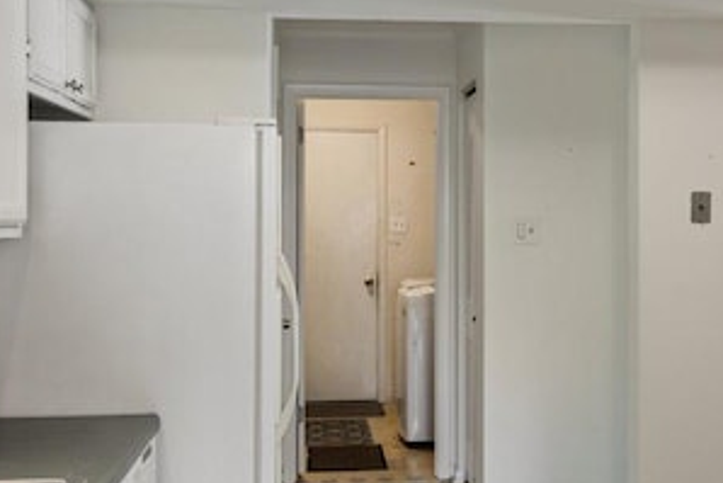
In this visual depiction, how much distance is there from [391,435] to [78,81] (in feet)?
12.2

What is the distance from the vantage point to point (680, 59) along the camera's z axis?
11.2 ft

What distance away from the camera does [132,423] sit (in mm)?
2534

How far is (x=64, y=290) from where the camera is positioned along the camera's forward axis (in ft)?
8.56

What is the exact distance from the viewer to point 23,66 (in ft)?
7.93

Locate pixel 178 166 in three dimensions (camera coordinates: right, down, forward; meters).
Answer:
(-0.48, -0.20, 2.62)

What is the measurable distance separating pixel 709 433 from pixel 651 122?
44.9 inches

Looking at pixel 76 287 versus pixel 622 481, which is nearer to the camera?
pixel 76 287

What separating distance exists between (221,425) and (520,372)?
81.1 inches

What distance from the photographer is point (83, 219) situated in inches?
103

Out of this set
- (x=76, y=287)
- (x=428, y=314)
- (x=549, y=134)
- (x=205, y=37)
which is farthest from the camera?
(x=428, y=314)

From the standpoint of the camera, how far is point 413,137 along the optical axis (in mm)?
7128

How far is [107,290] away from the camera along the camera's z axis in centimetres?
261

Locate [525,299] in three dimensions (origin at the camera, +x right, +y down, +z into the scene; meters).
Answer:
(0.74, 0.26, 4.37)

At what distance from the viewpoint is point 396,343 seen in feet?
23.3

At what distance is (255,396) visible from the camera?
2643mm

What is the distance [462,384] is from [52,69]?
292 centimetres

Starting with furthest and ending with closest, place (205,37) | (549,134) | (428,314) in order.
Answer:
(428,314) → (549,134) → (205,37)

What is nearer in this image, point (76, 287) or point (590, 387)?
point (76, 287)

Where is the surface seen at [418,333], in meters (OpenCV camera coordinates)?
(0.36, 0.56, 5.98)

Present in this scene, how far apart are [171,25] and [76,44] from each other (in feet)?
1.36

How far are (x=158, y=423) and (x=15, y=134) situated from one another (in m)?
0.81

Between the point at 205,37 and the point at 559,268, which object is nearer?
the point at 205,37
